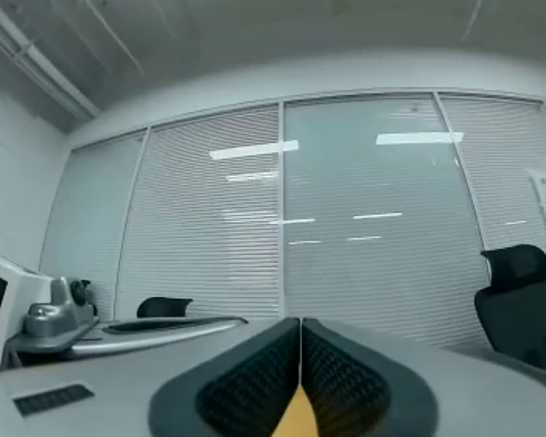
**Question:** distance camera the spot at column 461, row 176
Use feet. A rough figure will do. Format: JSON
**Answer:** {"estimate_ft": 4}

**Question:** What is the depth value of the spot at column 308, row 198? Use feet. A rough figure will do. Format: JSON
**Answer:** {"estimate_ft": 4}

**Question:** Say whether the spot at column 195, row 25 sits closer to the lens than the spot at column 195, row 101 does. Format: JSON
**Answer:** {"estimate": false}

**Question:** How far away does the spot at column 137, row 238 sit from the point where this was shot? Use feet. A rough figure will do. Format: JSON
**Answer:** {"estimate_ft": 5}

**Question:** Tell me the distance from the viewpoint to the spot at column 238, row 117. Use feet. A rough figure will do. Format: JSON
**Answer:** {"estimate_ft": 5}

